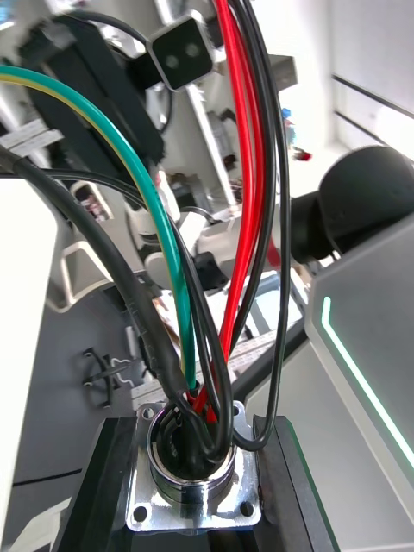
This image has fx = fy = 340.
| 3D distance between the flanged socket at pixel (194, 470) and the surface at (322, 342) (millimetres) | 195 |
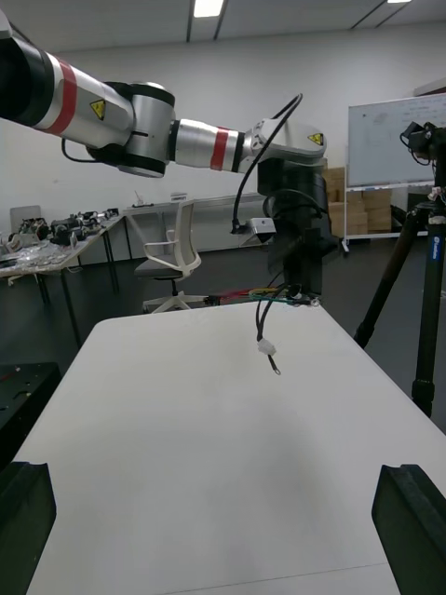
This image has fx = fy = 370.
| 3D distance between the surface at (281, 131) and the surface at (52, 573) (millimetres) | 656 |
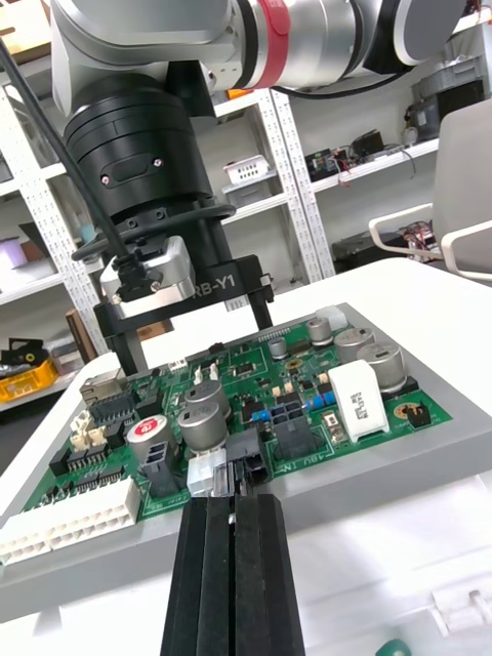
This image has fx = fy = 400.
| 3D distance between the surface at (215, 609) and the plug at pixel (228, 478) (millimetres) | 52 |
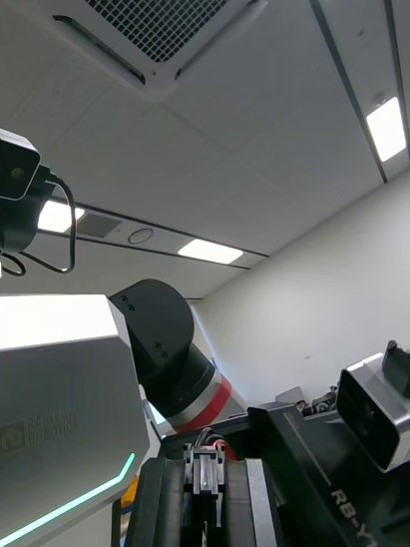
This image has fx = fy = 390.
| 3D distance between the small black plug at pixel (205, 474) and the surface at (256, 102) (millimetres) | 2790 |
